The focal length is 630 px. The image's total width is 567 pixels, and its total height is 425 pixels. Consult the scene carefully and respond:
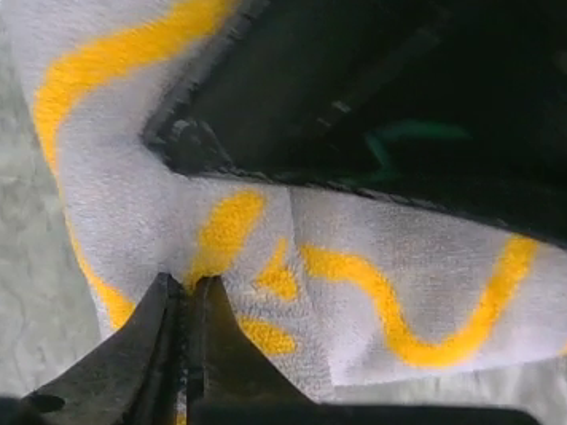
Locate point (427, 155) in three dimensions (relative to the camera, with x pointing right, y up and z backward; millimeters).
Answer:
(25, 10, -112)

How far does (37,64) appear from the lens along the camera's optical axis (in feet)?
0.44

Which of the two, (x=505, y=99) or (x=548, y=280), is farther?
(x=548, y=280)

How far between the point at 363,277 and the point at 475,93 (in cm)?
8.4

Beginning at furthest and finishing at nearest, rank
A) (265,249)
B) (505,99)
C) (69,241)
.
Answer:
(69,241) > (265,249) > (505,99)

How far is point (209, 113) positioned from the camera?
0.406 ft

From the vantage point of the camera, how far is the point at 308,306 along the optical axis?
0.524 ft

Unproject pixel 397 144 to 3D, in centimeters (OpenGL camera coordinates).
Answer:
(2.0, 1.2, -11.3)

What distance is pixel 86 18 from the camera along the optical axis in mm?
129

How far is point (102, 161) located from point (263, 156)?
0.04 metres

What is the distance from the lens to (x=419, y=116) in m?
0.11

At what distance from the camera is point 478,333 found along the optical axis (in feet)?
0.62

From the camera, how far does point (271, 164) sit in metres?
0.13

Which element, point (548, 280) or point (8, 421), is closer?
point (8, 421)

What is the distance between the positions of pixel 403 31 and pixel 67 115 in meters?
0.08

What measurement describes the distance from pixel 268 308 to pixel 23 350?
0.08 meters

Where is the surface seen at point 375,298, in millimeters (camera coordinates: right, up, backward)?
(25, -24, -180)

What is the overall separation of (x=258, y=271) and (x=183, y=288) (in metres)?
0.02

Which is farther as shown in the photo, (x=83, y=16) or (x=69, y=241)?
(x=69, y=241)

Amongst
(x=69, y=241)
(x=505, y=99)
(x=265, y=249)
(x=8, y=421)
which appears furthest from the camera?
(x=69, y=241)

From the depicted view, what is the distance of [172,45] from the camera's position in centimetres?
13.1

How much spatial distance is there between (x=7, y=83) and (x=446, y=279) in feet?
0.43

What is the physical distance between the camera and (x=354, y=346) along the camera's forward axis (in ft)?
0.60
